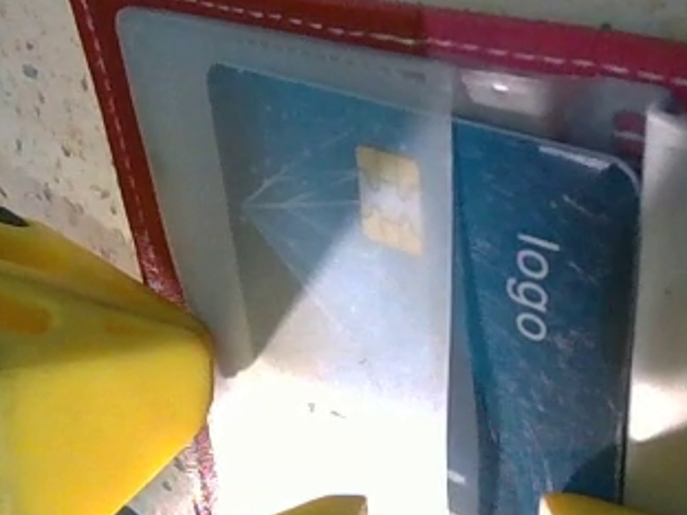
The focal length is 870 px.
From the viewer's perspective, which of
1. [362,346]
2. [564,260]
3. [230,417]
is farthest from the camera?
[230,417]

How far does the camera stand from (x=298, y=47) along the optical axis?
92 mm

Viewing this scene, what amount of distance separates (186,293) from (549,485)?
2.46 inches

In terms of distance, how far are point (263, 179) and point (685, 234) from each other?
5.4 cm

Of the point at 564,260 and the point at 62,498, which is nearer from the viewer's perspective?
the point at 564,260

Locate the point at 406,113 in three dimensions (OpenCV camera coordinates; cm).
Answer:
(0.6, -1.4, 8.5)

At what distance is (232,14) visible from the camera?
10.0 cm

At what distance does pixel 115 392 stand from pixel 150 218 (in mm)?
27

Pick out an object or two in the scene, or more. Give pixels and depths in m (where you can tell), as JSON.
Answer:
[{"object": "blue card", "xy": [538, 344], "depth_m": 0.086}, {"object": "clear pocket", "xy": [318, 234]}]

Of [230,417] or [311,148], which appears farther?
[230,417]

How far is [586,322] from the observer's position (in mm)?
80

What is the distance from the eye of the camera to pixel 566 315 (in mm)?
81

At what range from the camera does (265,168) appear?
0.104 metres

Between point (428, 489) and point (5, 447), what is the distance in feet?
0.164

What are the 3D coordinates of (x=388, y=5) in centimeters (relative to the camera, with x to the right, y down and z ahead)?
(0.5, -2.5, 8.5)

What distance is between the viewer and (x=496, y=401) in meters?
0.094

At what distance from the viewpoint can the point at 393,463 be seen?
114 mm

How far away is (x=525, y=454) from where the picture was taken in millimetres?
94
